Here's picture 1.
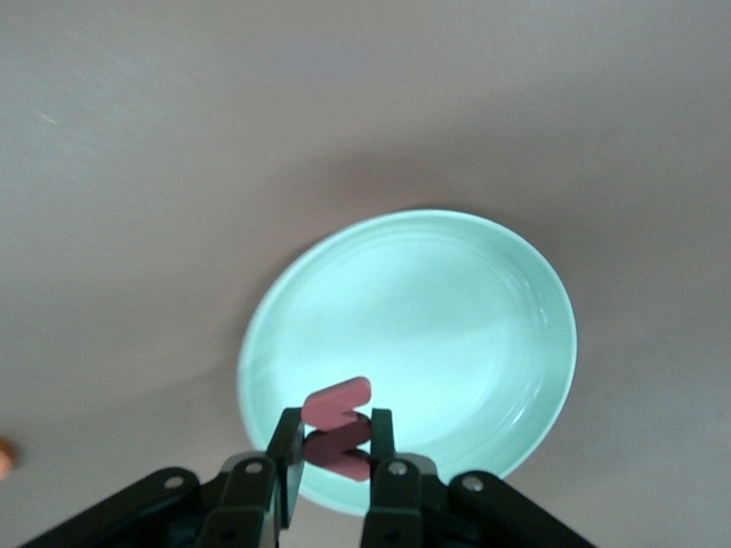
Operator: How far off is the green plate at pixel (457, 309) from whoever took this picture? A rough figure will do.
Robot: approx. 266 mm
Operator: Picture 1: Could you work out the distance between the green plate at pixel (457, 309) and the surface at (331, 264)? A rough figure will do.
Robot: approx. 82 mm
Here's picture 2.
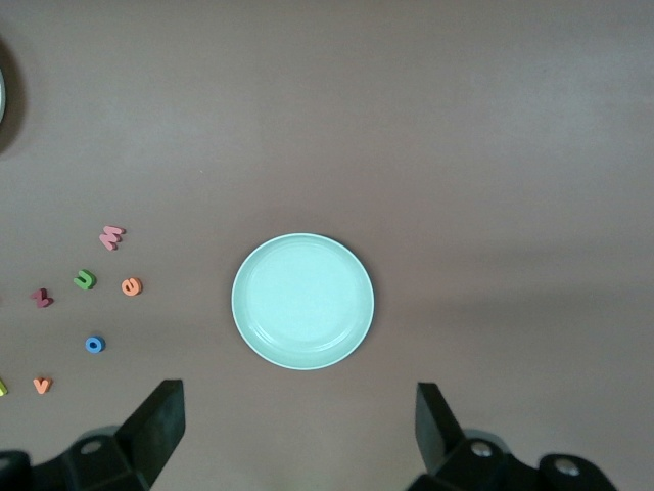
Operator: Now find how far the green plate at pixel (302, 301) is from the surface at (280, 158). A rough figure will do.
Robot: approx. 203 mm
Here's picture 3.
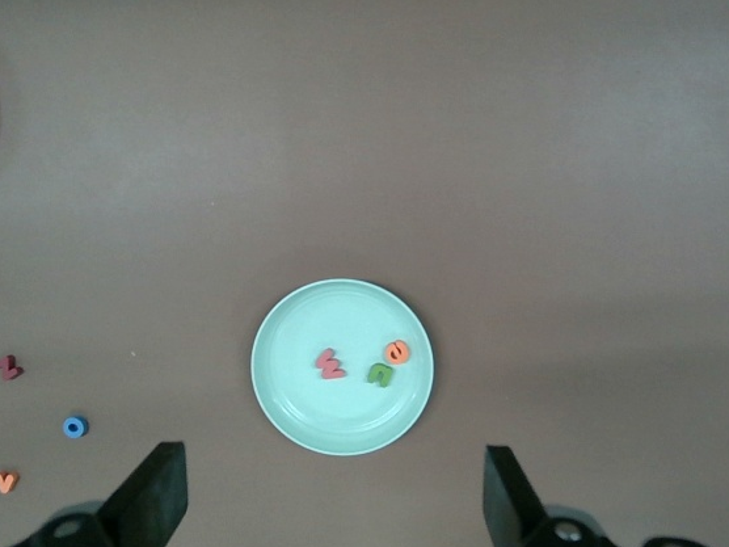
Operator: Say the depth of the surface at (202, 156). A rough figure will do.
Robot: approx. 554 mm
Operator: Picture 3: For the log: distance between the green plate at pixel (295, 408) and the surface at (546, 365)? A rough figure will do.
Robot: approx. 286 mm
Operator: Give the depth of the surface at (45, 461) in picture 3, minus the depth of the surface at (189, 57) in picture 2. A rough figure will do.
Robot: 95 mm
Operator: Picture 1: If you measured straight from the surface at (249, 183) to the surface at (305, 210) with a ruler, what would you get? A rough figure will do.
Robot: approx. 32 mm
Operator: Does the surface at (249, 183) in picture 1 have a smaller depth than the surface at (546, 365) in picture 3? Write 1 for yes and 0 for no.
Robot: 1
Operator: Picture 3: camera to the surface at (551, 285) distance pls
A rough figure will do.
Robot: approx. 551 mm
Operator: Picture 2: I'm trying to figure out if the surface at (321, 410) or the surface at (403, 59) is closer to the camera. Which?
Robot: the surface at (403, 59)
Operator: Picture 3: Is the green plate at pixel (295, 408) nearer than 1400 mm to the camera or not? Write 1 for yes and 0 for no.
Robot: 1
